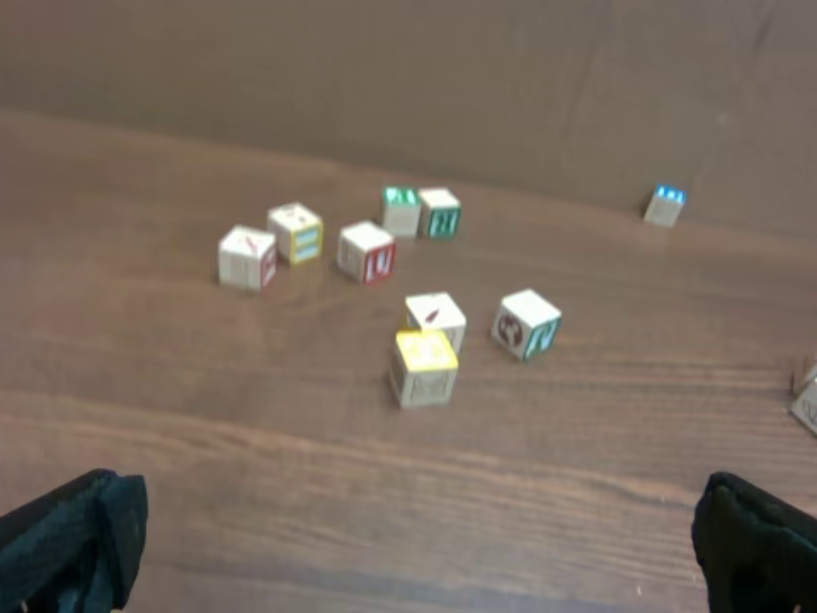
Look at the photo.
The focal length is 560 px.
(1) Planning a pinch grasp on the cube at (528, 317): how wide is it? In centimetres, please. Round it.
Solution: 5 cm
